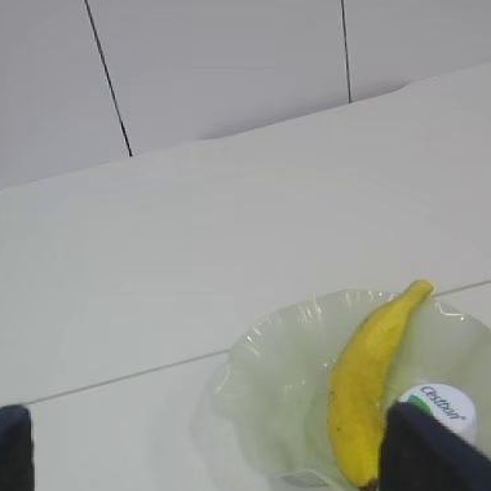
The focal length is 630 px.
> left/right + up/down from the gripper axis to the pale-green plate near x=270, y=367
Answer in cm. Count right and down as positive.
(6.1, 18.9)
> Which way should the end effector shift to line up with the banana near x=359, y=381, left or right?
right
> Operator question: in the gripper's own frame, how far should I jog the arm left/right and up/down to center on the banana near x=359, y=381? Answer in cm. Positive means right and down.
(12.1, 17.0)
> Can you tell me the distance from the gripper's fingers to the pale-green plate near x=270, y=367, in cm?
42.5
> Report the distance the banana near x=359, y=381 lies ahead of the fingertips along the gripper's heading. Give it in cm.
31.9
